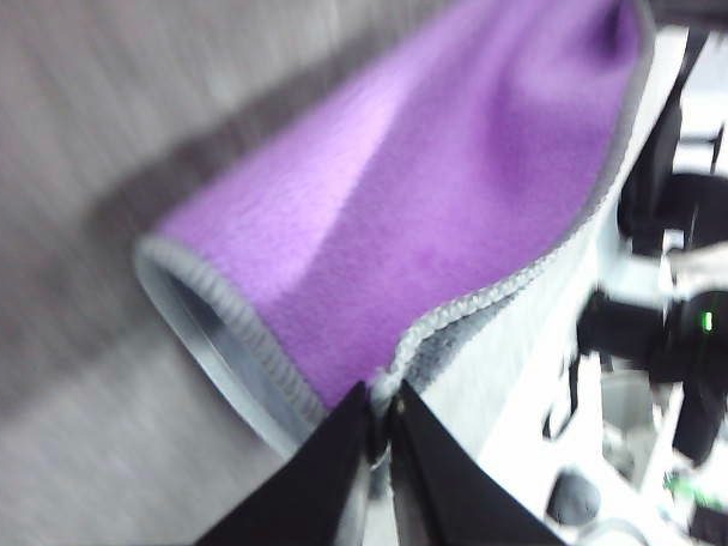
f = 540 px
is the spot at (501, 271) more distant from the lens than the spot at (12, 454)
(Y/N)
Y
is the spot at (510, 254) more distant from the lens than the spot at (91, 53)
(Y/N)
Y
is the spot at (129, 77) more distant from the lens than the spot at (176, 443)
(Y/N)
N
